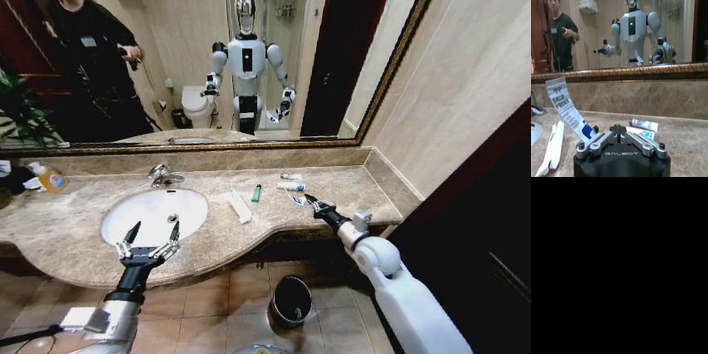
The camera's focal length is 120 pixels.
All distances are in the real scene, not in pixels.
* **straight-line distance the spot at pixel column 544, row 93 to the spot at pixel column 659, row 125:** 0.705 m.
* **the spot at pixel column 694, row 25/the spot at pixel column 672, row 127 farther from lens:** The spot at pixel column 694, row 25.
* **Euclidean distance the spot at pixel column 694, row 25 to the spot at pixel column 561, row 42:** 1.669 m.
